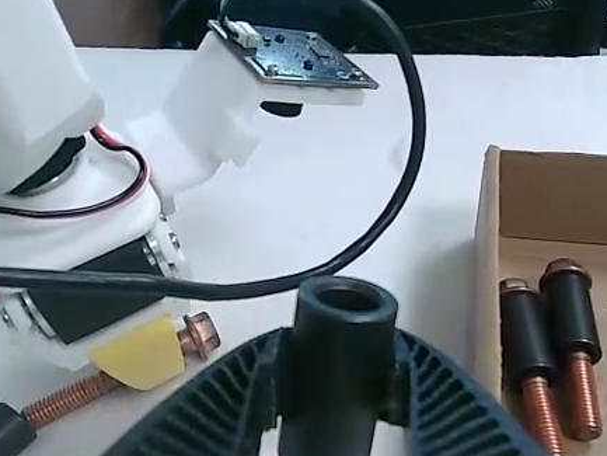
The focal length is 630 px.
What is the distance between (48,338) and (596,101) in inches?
14.32

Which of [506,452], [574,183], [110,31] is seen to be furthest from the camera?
[110,31]

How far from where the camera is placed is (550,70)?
447 millimetres

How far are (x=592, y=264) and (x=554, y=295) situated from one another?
0.044 metres

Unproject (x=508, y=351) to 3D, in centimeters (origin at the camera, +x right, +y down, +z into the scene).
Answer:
(8.2, 5.0, 24.7)

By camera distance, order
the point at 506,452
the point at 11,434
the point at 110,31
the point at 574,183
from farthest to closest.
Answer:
the point at 110,31 > the point at 574,183 > the point at 11,434 > the point at 506,452

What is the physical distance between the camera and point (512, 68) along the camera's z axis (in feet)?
1.481

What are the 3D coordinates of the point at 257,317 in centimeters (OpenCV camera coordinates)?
(-2.1, 4.0, 28.3)

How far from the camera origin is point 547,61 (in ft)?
1.502

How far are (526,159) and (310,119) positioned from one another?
0.172 m

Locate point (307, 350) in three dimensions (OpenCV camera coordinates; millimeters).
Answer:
(1, 24, 124)

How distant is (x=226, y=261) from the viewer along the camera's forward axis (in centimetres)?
31.3

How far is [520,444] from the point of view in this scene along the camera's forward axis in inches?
3.68

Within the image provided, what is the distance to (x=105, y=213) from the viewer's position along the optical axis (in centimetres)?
20.3

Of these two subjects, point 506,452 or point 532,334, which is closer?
point 506,452

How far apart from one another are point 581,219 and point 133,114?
0.969ft

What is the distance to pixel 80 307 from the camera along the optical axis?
0.648ft

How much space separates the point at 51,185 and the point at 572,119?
321mm

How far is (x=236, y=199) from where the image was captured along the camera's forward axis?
1.154ft

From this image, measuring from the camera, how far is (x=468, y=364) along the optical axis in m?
0.256

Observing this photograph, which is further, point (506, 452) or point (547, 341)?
point (547, 341)

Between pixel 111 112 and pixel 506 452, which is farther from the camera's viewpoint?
pixel 111 112

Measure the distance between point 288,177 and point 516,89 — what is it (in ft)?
0.596
